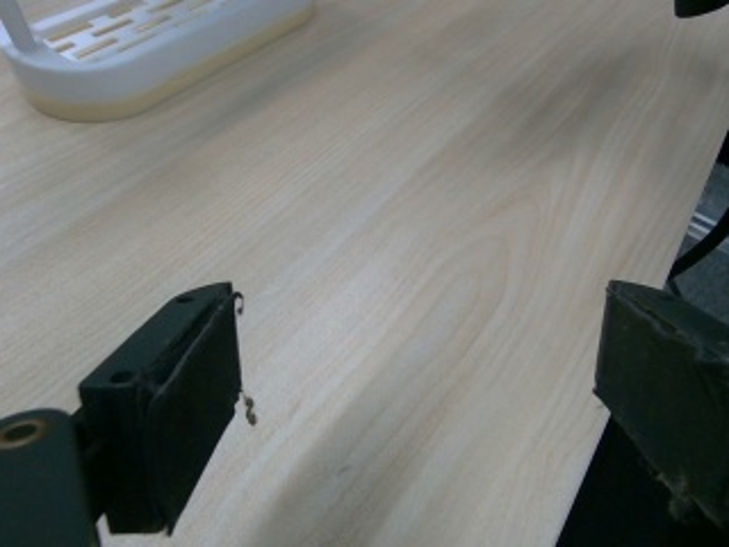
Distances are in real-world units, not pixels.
distance from the spot at 126,217 to the spot at 488,349 is roughly 13.9 cm
In this image, the depth of the spot at 126,217 is roughly 18.5 cm.
Relative to the camera, the spot at 224,349 sits at a depth of 8.6 cm.
The spot at 281,420 and the spot at 224,349 sit about 6.6 cm from each other.
Looking through the camera, the spot at 281,420 is about 14.5 cm away.
The camera sees the spot at 274,345 at a depth of 15.9 cm.
From the lens, the spot at 488,349 is about 16.6 cm away.
Looking through the camera, the spot at 133,35 is about 23.6 cm away.
